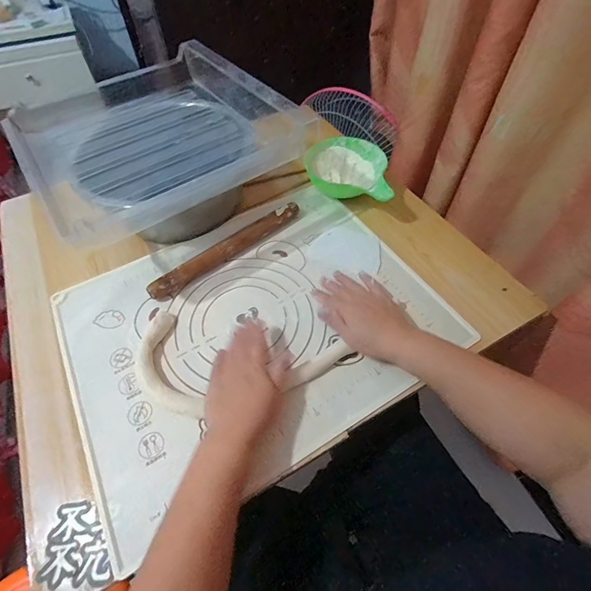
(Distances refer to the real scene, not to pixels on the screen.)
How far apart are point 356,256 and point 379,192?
0.367 ft

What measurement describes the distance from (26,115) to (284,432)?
1.762m

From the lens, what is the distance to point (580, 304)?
19.75 inches

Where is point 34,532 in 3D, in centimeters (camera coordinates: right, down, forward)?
(-27.6, 25.1, 37.2)

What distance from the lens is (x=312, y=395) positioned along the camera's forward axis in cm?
44.1

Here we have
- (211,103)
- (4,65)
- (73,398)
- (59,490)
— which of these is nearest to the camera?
(59,490)

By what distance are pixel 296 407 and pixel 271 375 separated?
0.192 ft

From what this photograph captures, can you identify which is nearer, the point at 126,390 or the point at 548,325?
the point at 126,390

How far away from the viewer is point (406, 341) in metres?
0.422

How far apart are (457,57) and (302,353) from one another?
0.584m

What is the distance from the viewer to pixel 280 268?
56.5cm

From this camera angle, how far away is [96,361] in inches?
18.97

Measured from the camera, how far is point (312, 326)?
49.6cm

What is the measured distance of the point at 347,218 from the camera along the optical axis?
2.023 feet

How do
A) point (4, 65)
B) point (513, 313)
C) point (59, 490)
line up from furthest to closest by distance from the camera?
1. point (4, 65)
2. point (513, 313)
3. point (59, 490)

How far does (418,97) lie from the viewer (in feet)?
2.373

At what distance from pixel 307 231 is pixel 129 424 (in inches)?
15.52

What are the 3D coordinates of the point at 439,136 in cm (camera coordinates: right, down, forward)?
(30.0, -33.0, 73.0)

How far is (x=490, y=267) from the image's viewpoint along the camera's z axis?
0.557 metres

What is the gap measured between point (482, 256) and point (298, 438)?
40.7cm

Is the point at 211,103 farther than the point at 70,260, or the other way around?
the point at 211,103

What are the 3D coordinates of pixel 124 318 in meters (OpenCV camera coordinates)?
(-0.253, 0.034, 0.521)
